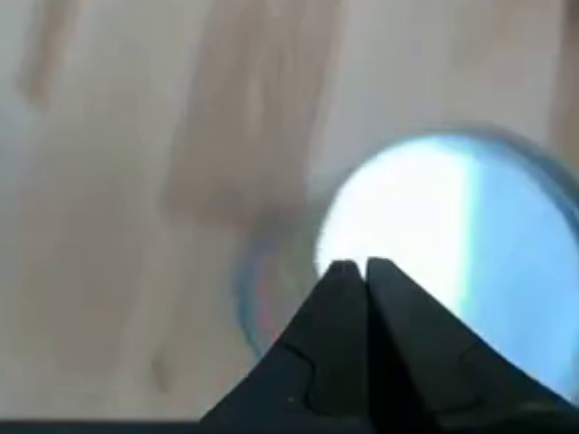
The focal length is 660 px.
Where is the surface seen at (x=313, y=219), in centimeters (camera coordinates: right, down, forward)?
(0.8, 0.0, 22.5)

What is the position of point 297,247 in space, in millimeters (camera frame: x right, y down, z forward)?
(3, 10, 222)

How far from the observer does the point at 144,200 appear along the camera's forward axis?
0.696 ft

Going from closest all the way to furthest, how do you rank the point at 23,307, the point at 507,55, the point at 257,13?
the point at 23,307, the point at 257,13, the point at 507,55

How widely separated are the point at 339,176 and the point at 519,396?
167 mm

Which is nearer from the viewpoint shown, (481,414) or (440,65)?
(481,414)

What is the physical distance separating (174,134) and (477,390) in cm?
16.8

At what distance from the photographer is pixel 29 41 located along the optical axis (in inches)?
8.22

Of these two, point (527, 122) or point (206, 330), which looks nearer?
point (206, 330)

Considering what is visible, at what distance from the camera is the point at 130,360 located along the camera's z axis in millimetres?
207

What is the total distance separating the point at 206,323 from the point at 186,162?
0.053m

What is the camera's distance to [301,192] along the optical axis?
22.4cm

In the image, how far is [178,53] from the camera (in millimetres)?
219

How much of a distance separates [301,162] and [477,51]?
3.23 inches

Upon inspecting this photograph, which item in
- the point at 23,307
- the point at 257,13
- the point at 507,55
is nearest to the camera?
the point at 23,307

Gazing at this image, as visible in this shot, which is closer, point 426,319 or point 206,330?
point 426,319

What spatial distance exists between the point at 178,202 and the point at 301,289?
0.050m

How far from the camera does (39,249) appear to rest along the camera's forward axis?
20.4 centimetres

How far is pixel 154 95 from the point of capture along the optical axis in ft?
0.709

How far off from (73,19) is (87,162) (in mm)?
48

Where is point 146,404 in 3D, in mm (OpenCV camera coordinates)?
(-45, 58, 207)

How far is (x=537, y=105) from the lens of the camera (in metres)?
0.248

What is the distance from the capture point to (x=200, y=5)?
223 mm
